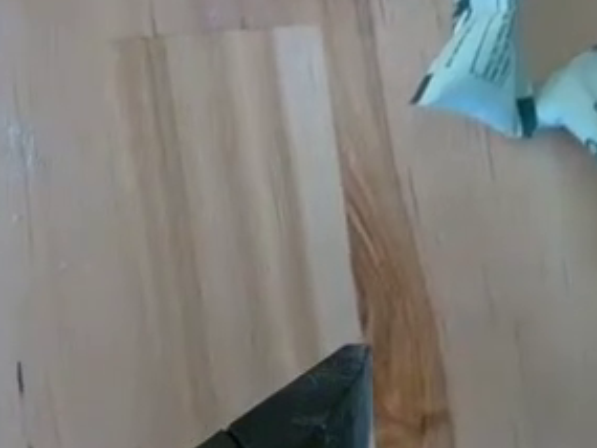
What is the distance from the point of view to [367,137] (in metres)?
0.14

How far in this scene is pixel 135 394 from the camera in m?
0.14

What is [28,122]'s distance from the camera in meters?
0.14

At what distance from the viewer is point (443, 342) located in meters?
0.13

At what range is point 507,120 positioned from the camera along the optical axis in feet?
0.42

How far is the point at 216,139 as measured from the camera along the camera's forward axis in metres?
0.14

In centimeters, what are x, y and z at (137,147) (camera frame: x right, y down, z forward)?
(-3.0, -1.5, 14.3)

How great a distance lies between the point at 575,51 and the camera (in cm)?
13.7

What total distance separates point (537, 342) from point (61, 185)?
98 mm

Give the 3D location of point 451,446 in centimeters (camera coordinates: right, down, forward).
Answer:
(3.0, 4.4, 13.0)

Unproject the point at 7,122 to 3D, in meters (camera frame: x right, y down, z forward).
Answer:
(-0.054, -0.019, 0.145)

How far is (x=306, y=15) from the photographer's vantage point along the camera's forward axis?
0.471 feet

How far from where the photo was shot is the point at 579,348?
0.13 m

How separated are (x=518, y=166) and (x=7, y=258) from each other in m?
0.10

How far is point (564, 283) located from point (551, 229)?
0.038 ft
